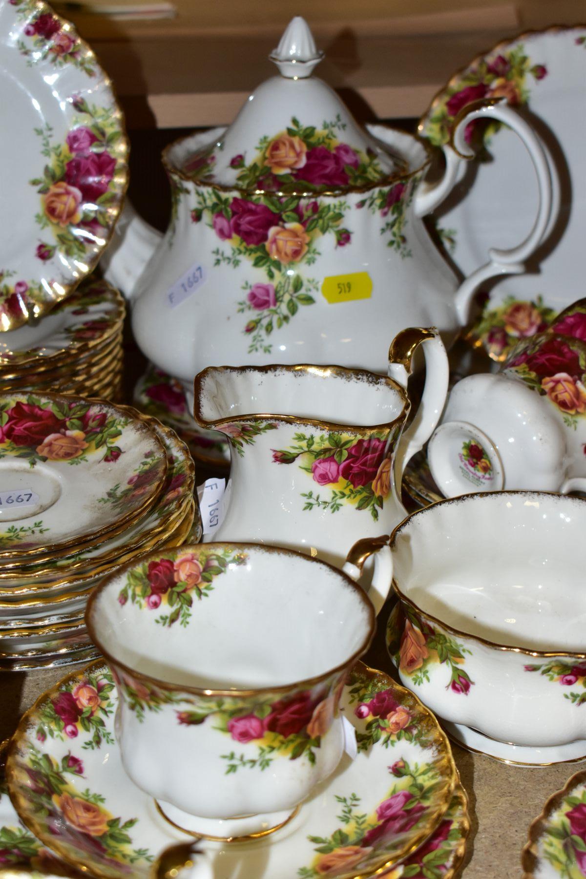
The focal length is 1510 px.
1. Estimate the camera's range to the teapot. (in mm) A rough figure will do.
661 mm
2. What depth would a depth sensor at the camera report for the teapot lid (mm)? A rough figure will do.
665 mm
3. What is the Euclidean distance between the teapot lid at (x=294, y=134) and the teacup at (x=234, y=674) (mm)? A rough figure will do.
249 mm
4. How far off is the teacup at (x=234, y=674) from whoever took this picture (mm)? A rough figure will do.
549 mm
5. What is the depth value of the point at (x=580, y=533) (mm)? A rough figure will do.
614 mm
